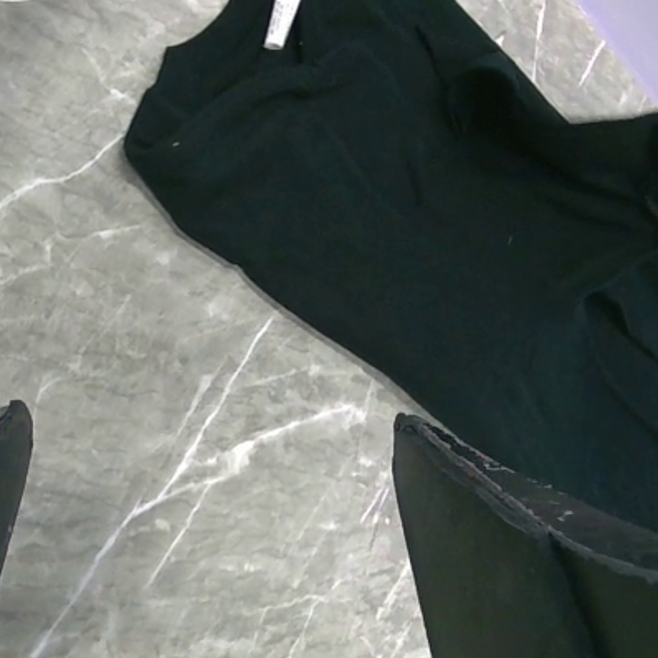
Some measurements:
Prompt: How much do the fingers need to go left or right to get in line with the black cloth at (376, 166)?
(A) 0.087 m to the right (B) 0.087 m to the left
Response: A

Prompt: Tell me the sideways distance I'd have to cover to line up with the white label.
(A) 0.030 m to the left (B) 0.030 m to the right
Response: B

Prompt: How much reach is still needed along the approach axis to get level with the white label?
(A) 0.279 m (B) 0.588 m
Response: A

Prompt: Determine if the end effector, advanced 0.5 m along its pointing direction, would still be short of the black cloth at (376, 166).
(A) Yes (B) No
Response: B

